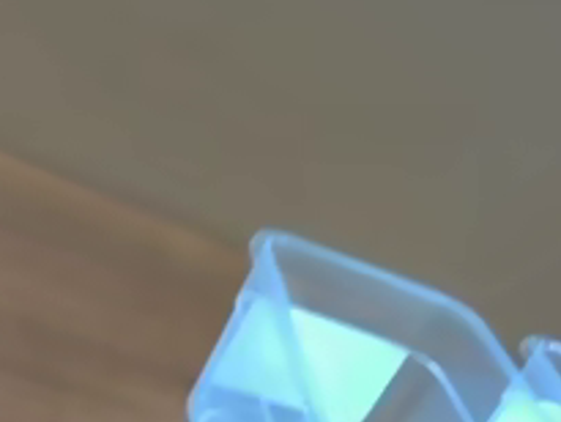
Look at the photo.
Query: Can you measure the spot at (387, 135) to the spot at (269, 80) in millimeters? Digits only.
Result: 91
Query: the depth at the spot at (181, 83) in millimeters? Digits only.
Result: 600
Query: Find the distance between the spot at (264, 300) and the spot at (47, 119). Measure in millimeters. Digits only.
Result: 275
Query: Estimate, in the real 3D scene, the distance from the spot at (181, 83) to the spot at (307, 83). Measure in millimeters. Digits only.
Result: 83
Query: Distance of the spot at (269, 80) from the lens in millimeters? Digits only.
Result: 606
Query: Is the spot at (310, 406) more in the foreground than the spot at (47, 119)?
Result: Yes
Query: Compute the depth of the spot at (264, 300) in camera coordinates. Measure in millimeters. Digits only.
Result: 393
